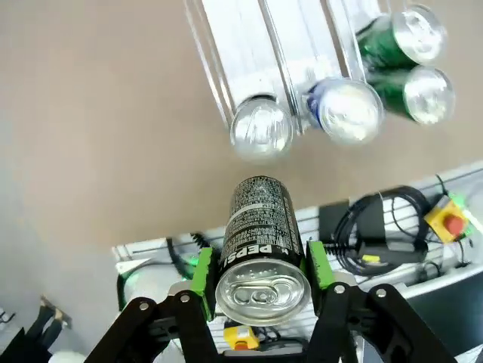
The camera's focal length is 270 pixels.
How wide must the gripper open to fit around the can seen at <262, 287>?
4.5 cm

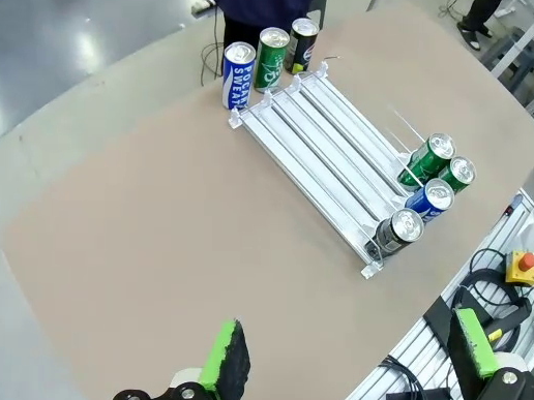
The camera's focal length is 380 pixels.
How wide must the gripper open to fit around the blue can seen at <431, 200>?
6.5 cm

